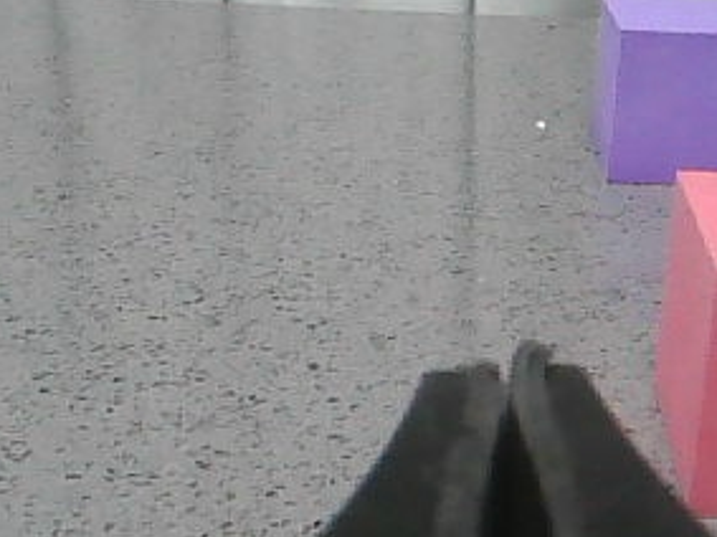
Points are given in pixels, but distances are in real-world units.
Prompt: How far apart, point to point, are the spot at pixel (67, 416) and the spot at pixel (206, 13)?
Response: Approximately 16.7 inches.

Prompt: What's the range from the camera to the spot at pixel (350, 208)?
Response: Roughly 17.3 inches from the viewpoint.

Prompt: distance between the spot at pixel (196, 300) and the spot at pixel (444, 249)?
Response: About 3.3 inches.

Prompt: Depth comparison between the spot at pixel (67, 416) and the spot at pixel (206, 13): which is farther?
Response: The spot at pixel (206, 13) sits farther back.

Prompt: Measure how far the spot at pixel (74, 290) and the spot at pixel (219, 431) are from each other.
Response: It's about 3.7 inches.

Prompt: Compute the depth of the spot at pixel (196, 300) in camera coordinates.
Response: It's about 14.7 inches away.

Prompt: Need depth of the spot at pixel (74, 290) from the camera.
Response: Its depth is about 15.0 inches.

